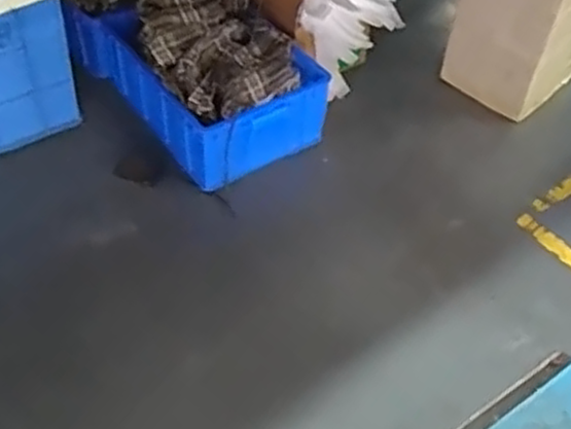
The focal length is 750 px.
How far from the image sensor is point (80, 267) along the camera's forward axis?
1578 millimetres

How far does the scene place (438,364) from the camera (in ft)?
4.217

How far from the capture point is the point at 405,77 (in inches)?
75.74

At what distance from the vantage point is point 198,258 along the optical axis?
1.599 metres

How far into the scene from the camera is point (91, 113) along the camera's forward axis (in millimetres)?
1795

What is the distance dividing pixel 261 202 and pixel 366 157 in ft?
0.939

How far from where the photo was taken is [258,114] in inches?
63.38

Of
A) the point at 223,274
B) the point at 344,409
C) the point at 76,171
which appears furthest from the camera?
the point at 76,171

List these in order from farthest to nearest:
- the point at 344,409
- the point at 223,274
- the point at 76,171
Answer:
the point at 76,171
the point at 223,274
the point at 344,409

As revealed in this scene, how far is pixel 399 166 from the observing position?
5.945 ft

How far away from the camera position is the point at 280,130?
1.666 m

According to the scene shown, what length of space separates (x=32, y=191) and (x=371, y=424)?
0.960 metres

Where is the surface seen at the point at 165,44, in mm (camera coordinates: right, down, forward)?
(-259, -365, 1604)

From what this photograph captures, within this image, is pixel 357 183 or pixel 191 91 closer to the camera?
pixel 191 91

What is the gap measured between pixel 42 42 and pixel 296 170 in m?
0.648

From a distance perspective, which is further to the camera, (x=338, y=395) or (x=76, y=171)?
(x=76, y=171)

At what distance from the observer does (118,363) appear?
4.320ft

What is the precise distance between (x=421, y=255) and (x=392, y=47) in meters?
0.585

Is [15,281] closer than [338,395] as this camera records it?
No

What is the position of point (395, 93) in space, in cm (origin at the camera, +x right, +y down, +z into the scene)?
(27.9, -30.8, 190.7)

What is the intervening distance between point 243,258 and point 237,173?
0.617 ft

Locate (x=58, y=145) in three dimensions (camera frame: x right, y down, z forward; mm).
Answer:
(-548, -166, 1802)

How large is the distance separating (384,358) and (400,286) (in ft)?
1.211
